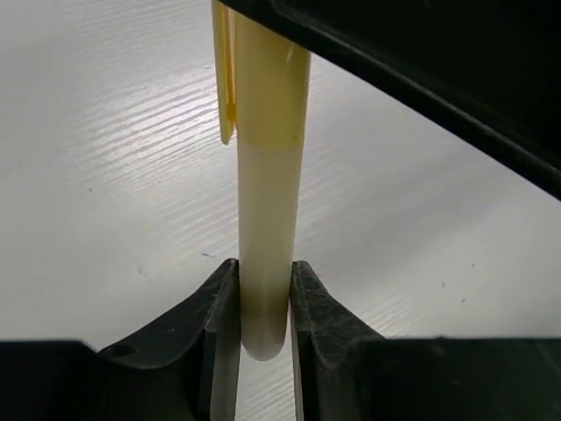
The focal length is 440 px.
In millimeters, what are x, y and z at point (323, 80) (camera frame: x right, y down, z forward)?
(28, -82, 281)

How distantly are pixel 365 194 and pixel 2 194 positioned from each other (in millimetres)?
197

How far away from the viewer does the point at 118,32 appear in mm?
244

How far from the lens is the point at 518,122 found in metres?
0.07

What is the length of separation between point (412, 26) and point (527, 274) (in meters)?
0.29

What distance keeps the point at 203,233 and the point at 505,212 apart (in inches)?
8.39

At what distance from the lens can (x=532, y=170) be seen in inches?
2.75

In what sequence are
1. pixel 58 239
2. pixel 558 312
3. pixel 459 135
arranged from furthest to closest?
1. pixel 558 312
2. pixel 58 239
3. pixel 459 135

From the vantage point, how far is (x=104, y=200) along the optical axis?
0.23 meters

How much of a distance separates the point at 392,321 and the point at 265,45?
219 mm

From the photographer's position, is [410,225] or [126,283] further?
[410,225]

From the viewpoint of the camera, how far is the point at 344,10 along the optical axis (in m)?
0.07

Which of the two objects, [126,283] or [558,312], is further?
[558,312]

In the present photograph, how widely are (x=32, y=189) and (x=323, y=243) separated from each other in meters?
0.16

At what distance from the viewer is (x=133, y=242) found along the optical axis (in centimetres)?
22.6

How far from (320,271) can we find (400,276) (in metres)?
0.05

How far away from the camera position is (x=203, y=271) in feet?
0.77

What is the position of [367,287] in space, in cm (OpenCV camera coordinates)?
(5.3, 4.6, 26.4)

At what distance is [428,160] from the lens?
0.30m

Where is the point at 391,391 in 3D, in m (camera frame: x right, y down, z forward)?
(0.008, 0.013, 0.032)

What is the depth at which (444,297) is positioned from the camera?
28.0cm

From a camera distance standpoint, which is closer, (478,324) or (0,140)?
(0,140)

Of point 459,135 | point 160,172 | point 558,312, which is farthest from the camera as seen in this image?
point 558,312
